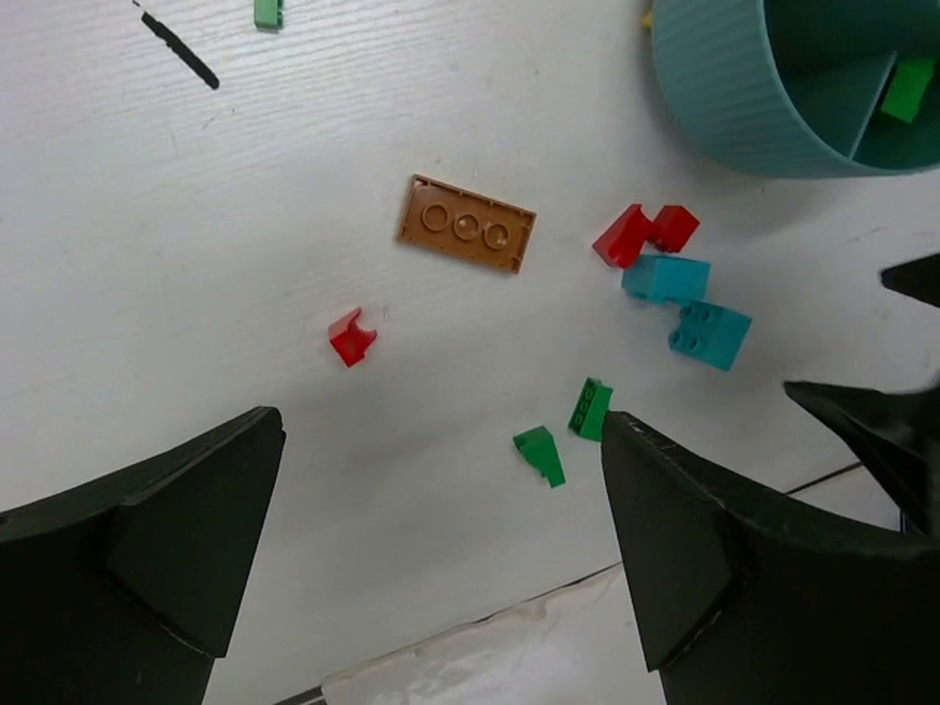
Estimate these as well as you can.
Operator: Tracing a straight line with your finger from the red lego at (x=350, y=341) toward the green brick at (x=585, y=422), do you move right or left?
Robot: Right.
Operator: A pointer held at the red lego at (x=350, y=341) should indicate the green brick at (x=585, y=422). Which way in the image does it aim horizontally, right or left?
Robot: Right.
